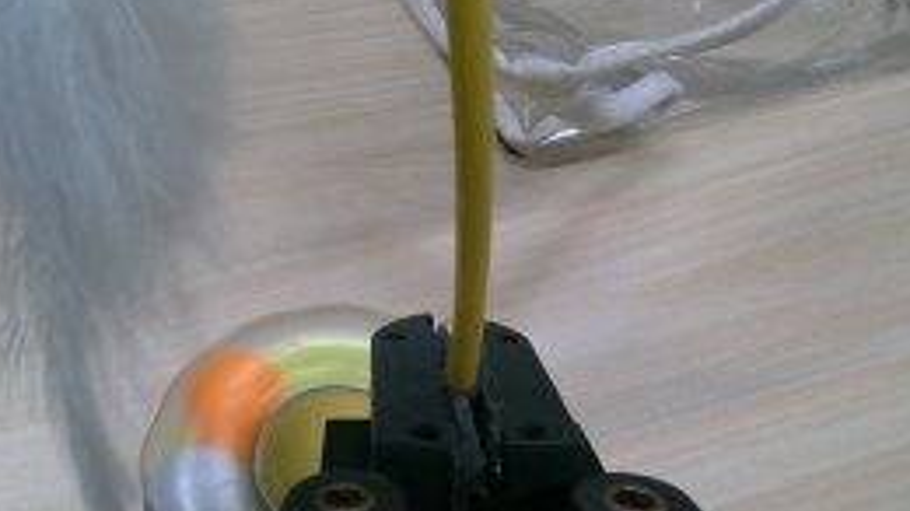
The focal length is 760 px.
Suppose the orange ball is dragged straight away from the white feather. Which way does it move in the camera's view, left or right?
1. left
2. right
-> 2. right
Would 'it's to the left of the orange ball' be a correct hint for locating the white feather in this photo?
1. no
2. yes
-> 2. yes
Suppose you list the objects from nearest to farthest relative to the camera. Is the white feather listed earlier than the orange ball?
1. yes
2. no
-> 2. no
